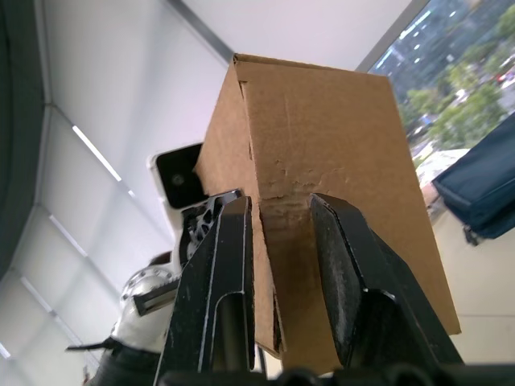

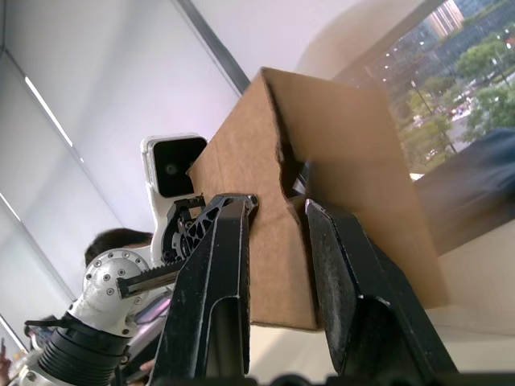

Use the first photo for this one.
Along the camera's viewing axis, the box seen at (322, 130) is 114 mm out.
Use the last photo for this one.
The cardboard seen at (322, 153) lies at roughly 112 mm from the camera.
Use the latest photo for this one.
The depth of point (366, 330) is 62 mm.
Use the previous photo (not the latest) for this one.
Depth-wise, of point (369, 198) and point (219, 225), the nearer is point (219, 225).
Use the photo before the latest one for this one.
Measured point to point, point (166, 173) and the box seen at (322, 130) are 127 mm apart.
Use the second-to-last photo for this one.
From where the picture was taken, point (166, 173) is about 209 mm away.
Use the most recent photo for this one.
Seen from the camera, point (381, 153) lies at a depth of 128 mm.
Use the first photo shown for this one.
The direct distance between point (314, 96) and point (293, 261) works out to 60 mm.
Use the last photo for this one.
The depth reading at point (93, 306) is 248 mm.
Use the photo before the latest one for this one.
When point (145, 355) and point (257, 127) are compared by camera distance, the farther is point (145, 355).
